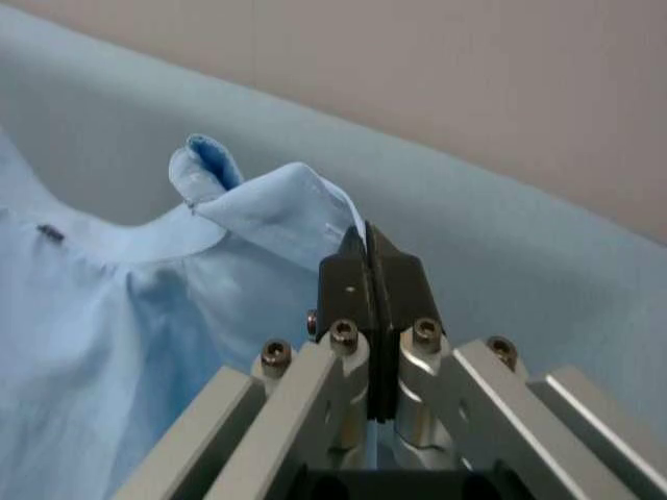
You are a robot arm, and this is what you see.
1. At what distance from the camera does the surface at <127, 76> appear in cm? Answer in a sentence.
Measured from the camera, the surface at <127, 76> is 57.9 centimeters away.
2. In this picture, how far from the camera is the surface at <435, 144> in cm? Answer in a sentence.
The surface at <435, 144> has a depth from the camera of 52.7 centimeters.
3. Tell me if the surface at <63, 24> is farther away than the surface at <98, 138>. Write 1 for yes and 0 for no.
1
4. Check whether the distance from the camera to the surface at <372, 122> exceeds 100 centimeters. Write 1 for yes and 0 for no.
0
